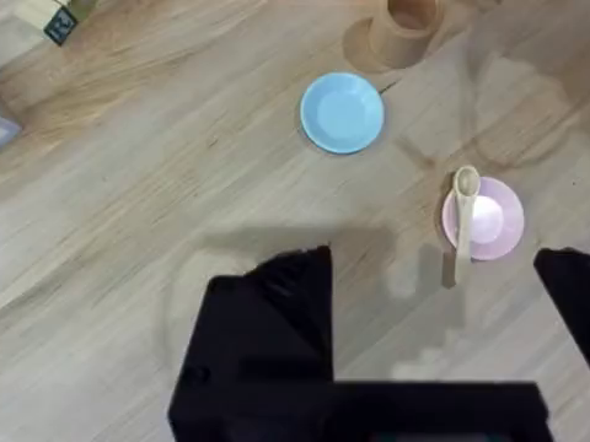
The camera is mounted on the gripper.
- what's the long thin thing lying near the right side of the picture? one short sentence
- It's a light wooden spoon.
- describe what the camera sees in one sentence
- A black gripper is over a light wood-grain surface with a light-blue plate, a pink plate with a wooden spoon on it, and a tan cylindrical container at the top.
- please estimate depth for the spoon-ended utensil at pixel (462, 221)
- about 42.1 cm
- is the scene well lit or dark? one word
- Lit
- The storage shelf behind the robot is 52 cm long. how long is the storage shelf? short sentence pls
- The storage shelf is 52 cm long.
